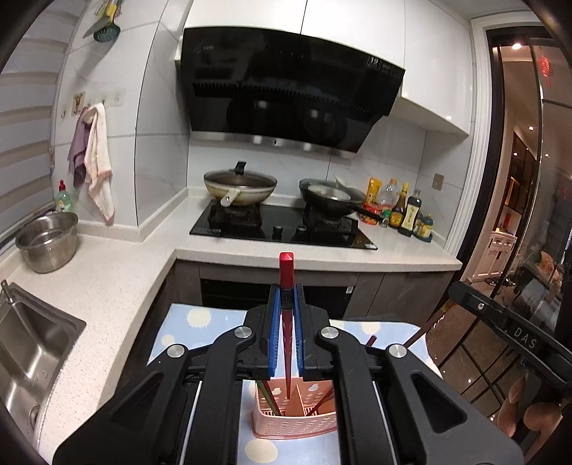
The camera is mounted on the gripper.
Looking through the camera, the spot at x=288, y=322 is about 4.6 in away.
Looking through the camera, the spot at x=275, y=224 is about 37.9 in away.
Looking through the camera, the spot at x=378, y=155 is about 47.5 in away.
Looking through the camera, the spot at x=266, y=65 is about 25.6 in away.
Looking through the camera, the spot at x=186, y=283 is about 28.7 in away.
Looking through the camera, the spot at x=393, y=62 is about 24.7 in away.
